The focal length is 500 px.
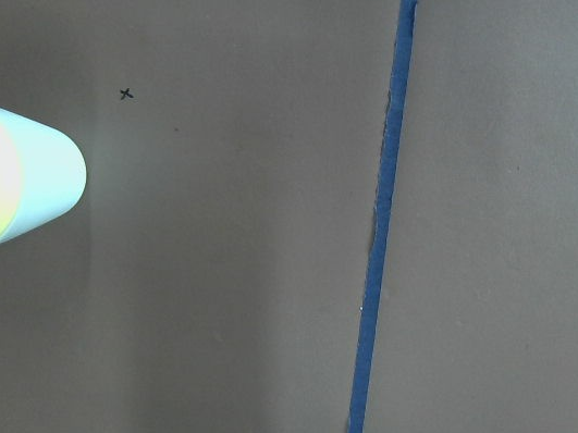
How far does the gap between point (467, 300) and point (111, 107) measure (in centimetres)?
25.1

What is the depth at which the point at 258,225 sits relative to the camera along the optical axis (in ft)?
1.032

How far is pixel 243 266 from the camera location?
1.043ft

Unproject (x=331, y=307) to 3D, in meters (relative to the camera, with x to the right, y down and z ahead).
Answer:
(0.027, 0.057, 0.317)

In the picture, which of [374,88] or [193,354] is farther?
[193,354]

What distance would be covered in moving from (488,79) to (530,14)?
0.148 feet

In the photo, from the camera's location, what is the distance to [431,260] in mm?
309

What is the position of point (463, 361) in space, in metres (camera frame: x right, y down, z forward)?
(0.110, 0.092, 0.315)

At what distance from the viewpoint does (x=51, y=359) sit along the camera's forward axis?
1.093 ft

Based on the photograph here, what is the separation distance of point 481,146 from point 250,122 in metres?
0.141

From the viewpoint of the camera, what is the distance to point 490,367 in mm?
314

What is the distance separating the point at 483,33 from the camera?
29.3 centimetres

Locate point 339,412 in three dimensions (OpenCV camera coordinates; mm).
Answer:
(32, 126, 324)

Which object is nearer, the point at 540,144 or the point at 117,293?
the point at 540,144

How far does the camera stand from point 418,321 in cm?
31.4

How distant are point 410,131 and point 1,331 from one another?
0.289 meters

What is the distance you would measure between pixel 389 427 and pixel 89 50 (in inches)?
11.82

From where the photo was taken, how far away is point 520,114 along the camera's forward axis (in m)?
0.296

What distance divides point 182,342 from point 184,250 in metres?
0.059

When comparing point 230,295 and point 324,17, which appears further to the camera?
point 230,295

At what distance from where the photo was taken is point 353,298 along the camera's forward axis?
31.5cm
